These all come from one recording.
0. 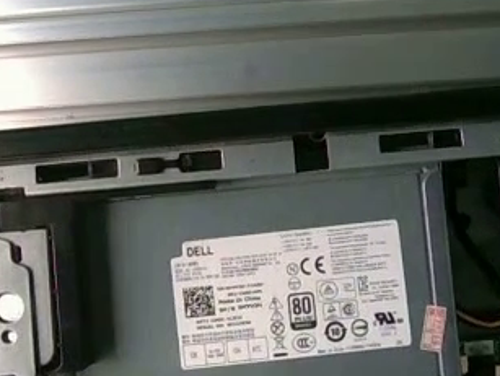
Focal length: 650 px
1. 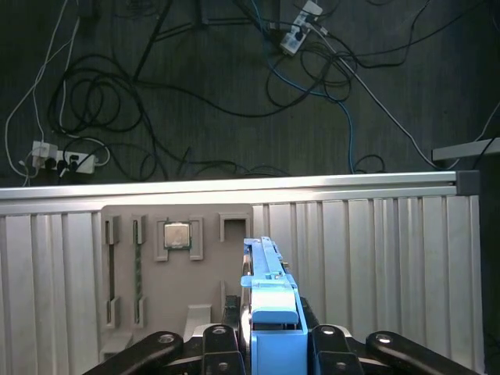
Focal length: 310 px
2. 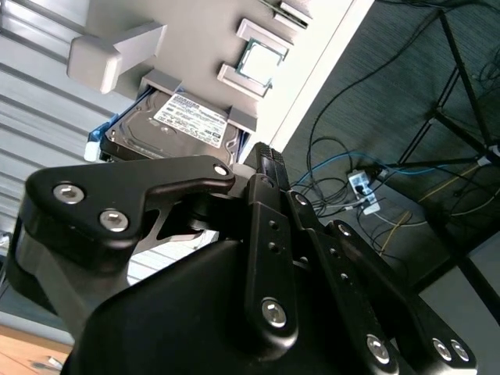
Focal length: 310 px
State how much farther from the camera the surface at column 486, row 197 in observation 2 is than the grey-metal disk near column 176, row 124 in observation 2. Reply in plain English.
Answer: The range offset of the surface at column 486, row 197 in observation 2 beyond the grey-metal disk near column 176, row 124 in observation 2 is 109.6 cm.
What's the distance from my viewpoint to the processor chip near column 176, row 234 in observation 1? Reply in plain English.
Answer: The processor chip near column 176, row 234 in observation 1 sits 41.5 cm from the camera.
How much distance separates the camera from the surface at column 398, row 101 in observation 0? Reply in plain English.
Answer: In camera coordinates, the surface at column 398, row 101 in observation 0 has a depth of 21.0 cm.
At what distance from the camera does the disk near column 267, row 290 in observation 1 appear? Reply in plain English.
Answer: The z-distance from the camera to the disk near column 267, row 290 in observation 1 is 12.6 cm.
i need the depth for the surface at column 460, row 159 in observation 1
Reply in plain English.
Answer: Seen from the camera, the surface at column 460, row 159 in observation 1 lies at a depth of 135.3 cm.
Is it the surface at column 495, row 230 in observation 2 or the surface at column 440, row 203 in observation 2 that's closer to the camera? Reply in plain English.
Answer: Between the surface at column 495, row 230 in observation 2 and the surface at column 440, row 203 in observation 2, the lens is nearest to the surface at column 495, row 230 in observation 2.
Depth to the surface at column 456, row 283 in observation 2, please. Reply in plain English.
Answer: The distance from the camera to the surface at column 456, row 283 in observation 2 comes out to 150.0 cm.
